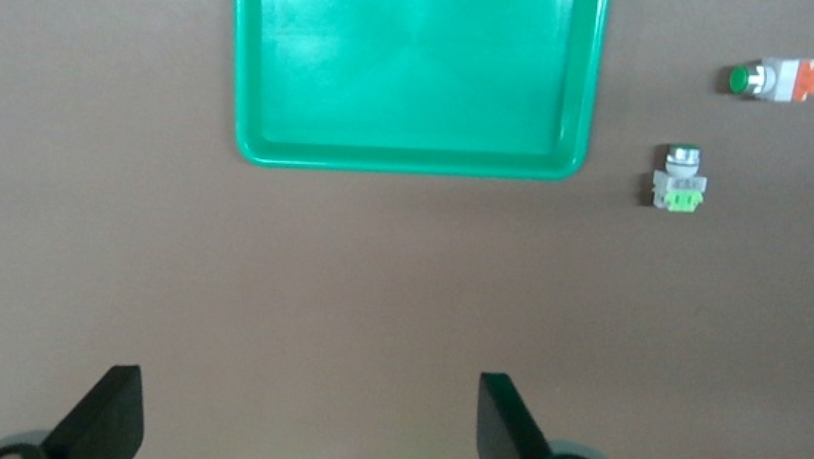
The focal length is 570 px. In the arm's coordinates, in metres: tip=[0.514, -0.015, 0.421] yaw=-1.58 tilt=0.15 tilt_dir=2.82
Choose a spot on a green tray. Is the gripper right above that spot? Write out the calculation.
Green tray: at (425, 31)
Going straight down, the gripper lands at: (355, 158)
Error right in the picture ≈ 0.069 m
Error up in the picture ≈ 0.119 m
Picture right, in the arm's axes = (cos(yaw), sin(yaw)) = (cos(-1.58), sin(-1.58)) = (-0.009, -1.000)
Picture up, in the arm's axes = (-sin(yaw), cos(yaw)) = (1.000, -0.009)
Move = error right × picture right + error up × picture up = 0.069 × (-0.009, -1.000) + 0.119 × (1.000, -0.009) = (0.118, -0.070) m
New position = tip + move = (0.514, -0.015) + (0.118, -0.070) = (0.632, -0.085) m
Length of the move = √(0.118² + (-0.070)²) = 0.137 m
Lined up (within 0.02 m)? 0.137 ≥ 0.02, so no
